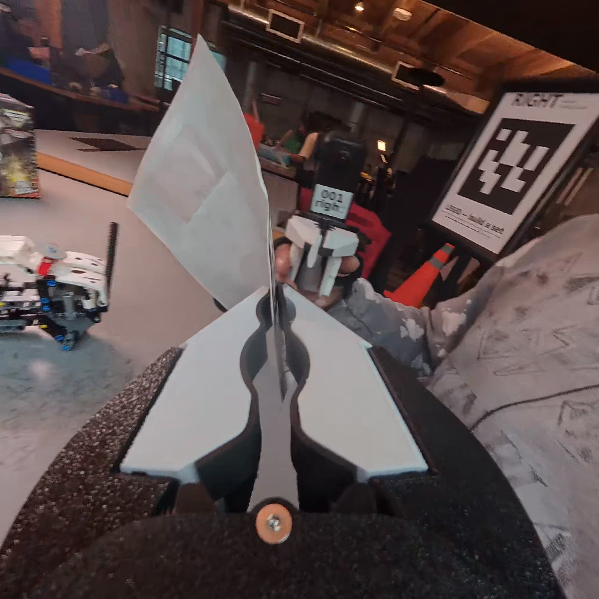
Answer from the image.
1. depth check: pixel <495, 432> vs pixel <44, 158>, which is farther
Tell me briefly.
Farther: pixel <44, 158>
2. depth check: pixel <10, 12> vs pixel <472, 357>, which is farther
Tell me briefly.
Farther: pixel <10, 12>
3. depth check: pixel <36, 416> vs pixel <517, 139>, which is farther
Tell me briefly.
Farther: pixel <517, 139>
4. Estimate the camera's range to pixel <194, 97>. Report lengths in cm. Answer in a sentence.
I'd estimate 11.1 centimetres.
5. What's the as-the-crow-flies distance from pixel <194, 97> to pixel <44, 158> in cm? Answer in a sentence.
I get 82.1 centimetres.
